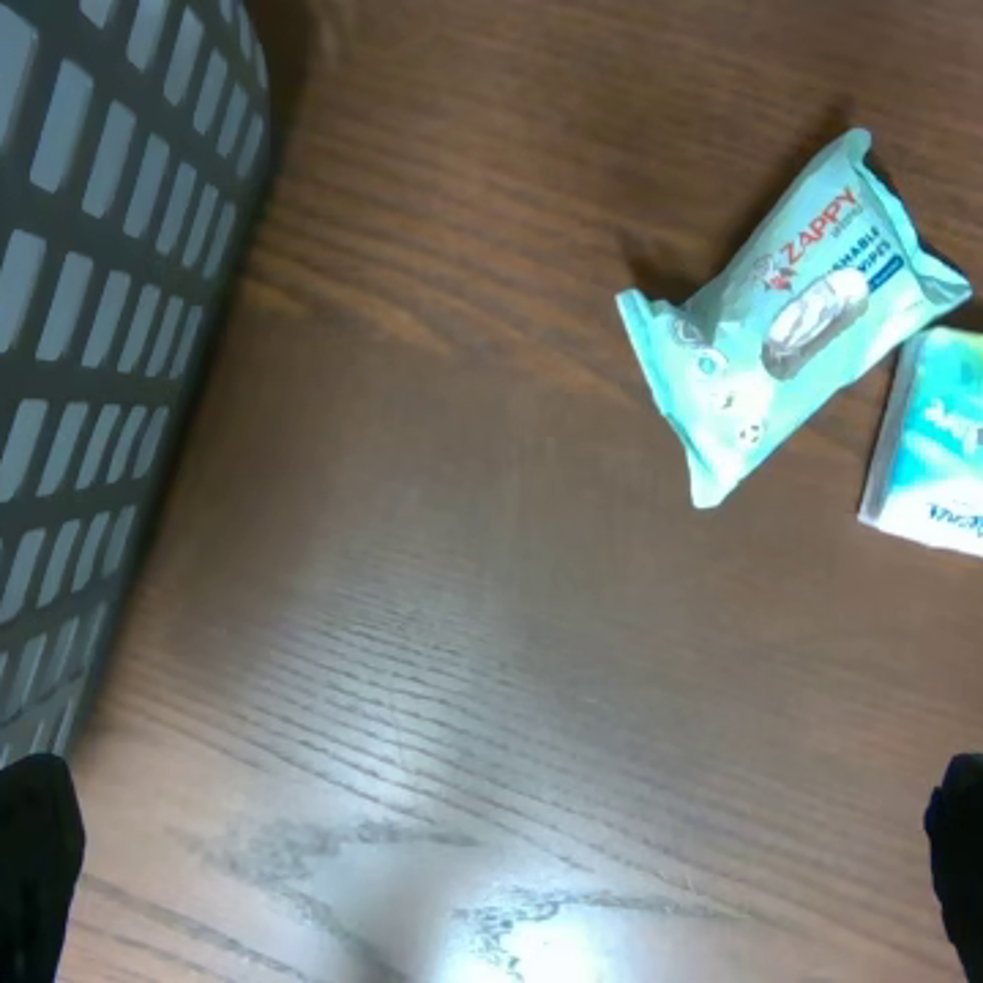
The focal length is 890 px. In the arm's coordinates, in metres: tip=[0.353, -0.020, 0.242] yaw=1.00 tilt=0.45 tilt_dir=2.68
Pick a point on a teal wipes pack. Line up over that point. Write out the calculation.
Teal wipes pack: at (831, 288)
Spot straight below the gripper: (525, 575)
Offset right in the picture ≈ 0.101 m
Offset up in the picture ≈ 0.103 m
Picture right, in the arm's axes = (cos(yaw), sin(yaw)) = (cos(1.00), sin(1.00)) = (0.540, 0.841)
Picture up, in the arm's axes = (-sin(yaw), cos(yaw)) = (-0.841, 0.540)
Move = offset right × picture right + offset up × picture up = 0.101 × (0.540, 0.841) + 0.103 × (-0.841, 0.540) = (-0.032, 0.141) m
Target = tip + move = (0.353, -0.020) + (-0.032, 0.141) = (0.321, 0.121) m
Distance to move = √((-0.032)² + 0.141²) = 0.145 m
Lined up already (within 0.02 m)? 0.145 ≥ 0.02, so no
